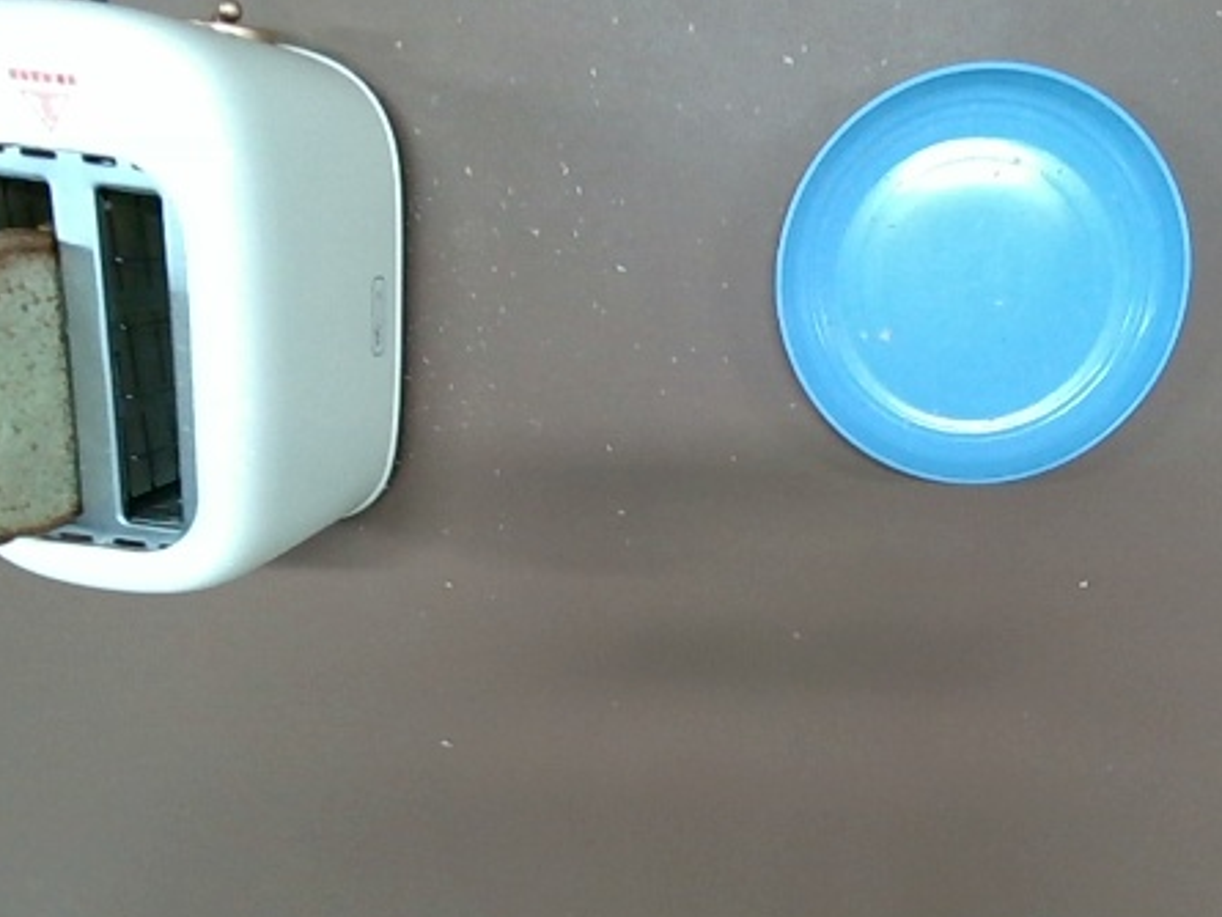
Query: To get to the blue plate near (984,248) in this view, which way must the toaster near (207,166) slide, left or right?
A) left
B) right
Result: B) right
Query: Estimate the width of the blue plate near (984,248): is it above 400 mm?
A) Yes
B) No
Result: B) No
